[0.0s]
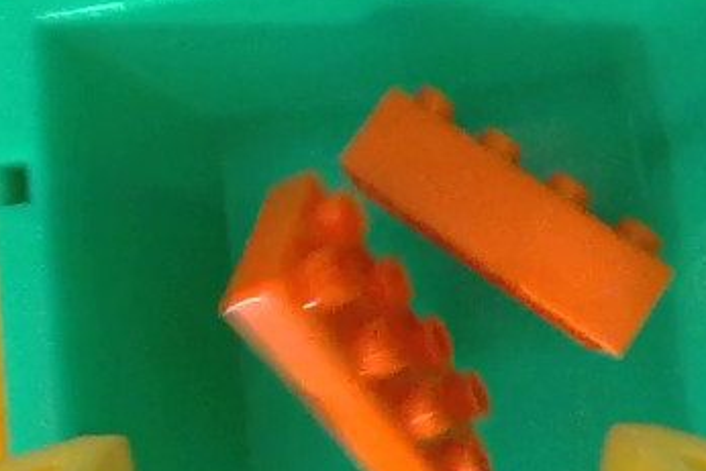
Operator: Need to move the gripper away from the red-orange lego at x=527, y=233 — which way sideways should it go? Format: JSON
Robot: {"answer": "left"}
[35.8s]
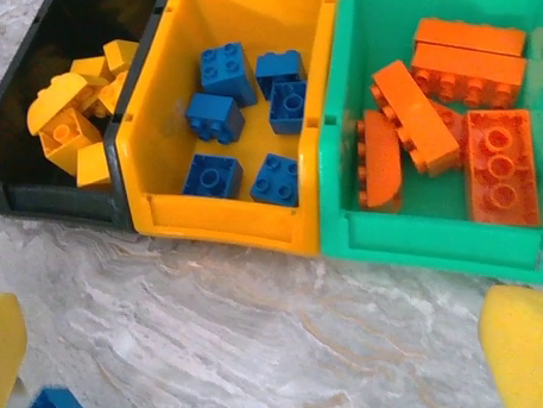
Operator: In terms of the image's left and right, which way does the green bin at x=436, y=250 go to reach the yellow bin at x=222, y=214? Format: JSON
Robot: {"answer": "left"}
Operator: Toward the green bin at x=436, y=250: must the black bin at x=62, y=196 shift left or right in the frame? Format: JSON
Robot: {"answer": "right"}
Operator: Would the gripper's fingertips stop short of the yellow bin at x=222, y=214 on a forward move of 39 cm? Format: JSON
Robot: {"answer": false}
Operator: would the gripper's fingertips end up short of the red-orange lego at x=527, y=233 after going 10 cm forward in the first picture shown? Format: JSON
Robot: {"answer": false}
